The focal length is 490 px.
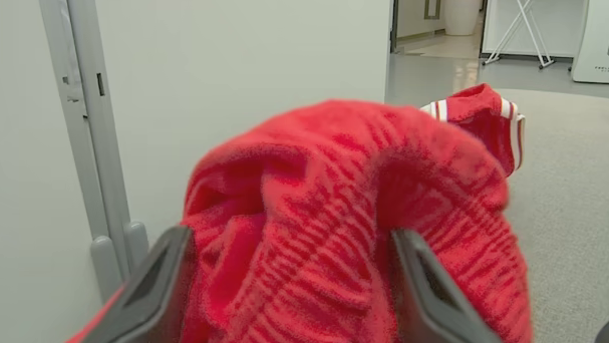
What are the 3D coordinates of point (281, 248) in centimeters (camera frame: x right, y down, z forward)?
(-0.4, 1.3, 8.3)

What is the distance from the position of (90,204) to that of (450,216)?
78.1 centimetres

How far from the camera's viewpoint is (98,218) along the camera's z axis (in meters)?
0.797

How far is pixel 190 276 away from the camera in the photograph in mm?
94

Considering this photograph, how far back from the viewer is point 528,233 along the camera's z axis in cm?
52.7

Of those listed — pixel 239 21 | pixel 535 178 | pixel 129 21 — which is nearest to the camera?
pixel 535 178

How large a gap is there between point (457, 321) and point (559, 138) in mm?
870

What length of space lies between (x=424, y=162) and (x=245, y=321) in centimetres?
4.5

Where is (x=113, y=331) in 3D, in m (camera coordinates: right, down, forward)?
(-0.030, 0.025, 0.074)

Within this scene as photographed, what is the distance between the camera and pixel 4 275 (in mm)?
676

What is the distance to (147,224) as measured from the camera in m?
0.875

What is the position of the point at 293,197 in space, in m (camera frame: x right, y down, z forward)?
(-0.002, 0.005, 0.085)

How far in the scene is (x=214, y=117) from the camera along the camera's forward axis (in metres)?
0.972

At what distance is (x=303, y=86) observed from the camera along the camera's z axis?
1.197 metres

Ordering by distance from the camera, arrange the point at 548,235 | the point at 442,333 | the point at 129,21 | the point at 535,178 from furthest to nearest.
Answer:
the point at 129,21 → the point at 535,178 → the point at 548,235 → the point at 442,333

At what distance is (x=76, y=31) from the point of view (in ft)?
2.369

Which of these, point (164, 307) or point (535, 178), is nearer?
point (164, 307)

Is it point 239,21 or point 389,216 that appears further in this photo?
point 239,21

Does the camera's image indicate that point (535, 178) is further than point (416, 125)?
Yes

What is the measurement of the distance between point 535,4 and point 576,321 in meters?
3.807

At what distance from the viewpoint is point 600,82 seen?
3.324 metres

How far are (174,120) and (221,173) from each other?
2.726 ft

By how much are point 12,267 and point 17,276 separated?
0.018 metres
